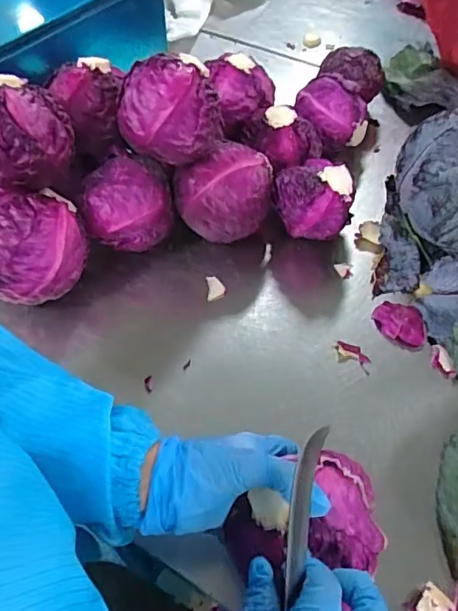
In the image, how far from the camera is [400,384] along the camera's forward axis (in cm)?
50.4

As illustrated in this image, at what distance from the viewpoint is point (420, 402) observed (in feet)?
1.606

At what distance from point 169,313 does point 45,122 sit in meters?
0.237

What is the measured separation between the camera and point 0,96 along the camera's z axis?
459 mm

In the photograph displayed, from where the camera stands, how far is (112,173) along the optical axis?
0.541m

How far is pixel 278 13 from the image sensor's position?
99.6 centimetres

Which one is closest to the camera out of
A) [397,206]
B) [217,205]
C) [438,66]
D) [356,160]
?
[217,205]

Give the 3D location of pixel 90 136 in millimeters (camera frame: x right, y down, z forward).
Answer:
(-152, -186, 532)

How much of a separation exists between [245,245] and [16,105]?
30.0cm

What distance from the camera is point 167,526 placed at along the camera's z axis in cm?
31.6

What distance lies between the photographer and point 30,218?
1.589 ft

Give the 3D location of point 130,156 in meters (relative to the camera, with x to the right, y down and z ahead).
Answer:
(-0.108, -0.164, 0.531)

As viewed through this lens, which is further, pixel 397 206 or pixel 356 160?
pixel 356 160

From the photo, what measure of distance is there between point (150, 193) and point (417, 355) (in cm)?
34.7

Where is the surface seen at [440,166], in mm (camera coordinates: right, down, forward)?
(236, -156, 537)

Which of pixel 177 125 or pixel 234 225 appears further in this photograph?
pixel 234 225

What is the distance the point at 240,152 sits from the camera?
561 mm

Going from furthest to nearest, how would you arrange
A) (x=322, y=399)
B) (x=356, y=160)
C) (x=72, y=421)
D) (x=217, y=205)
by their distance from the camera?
(x=356, y=160) > (x=217, y=205) > (x=322, y=399) > (x=72, y=421)

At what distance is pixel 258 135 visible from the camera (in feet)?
2.040

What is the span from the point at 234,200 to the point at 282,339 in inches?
6.46

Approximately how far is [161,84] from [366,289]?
1.051 ft

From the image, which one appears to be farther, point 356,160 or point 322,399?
point 356,160

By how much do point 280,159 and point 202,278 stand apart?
0.182 meters
